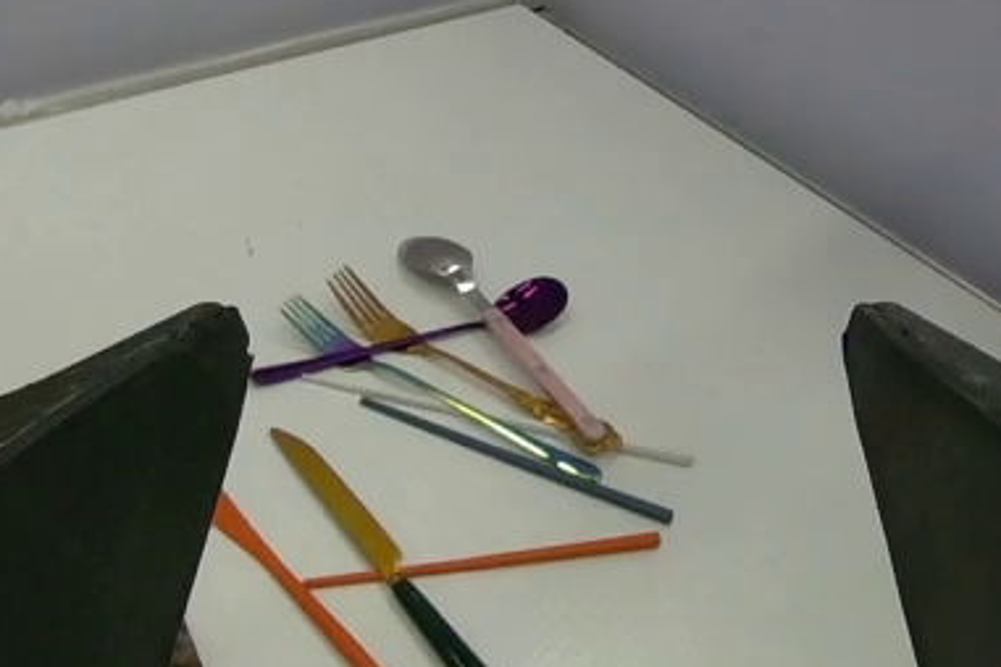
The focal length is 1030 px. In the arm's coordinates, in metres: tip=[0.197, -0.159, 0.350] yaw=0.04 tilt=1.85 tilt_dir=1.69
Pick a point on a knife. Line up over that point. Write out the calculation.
Knife: at (345, 508)
Where the gripper would land: below the image
Error right in the image ~ -0.033 m
Error up in the image ~ 0.229 m
Image right, in the arm's axes = (cos(yaw), sin(yaw)) = (cos(0.04), sin(0.04)) = (0.999, 0.040)
Image up, in the arm's axes = (-sin(yaw), cos(yaw)) = (-0.040, 0.999)
Move = error right * image right + error up * image up = -0.033 * (0.999, 0.040) + 0.229 * (-0.040, 0.999) = (-0.042, 0.227) m
Target = tip + move = (0.197, -0.159) + (-0.042, 0.227) = (0.155, 0.068) m
Length of the move = sqrt((-0.042)**2 + 0.227**2) = 0.231 m
Lined up before the move (within 0.02 m)? 0.231 >= 0.02, so no
